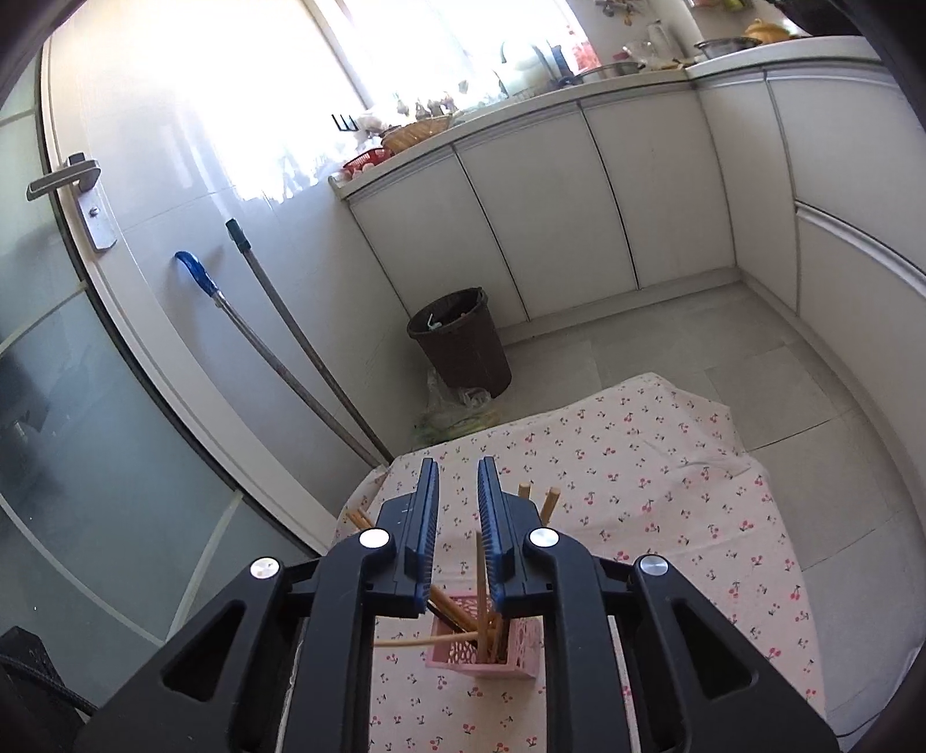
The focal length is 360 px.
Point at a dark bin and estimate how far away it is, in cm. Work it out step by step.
Pixel: (464, 351)
Edge pixels: (428, 358), (498, 337)
Span in pixels = sqrt((498 - 428)^2 + (358 - 337)^2) = 73 px
True span ≈ 21.6 cm
Distance from the camera = focal length * true span / span in pixels = 360 * 21.6 / 73 = 106.5 cm
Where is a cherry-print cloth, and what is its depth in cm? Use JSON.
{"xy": [651, 466], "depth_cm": 39.1}
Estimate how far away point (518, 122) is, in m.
0.82
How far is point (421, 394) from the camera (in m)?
1.21
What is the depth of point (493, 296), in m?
1.18
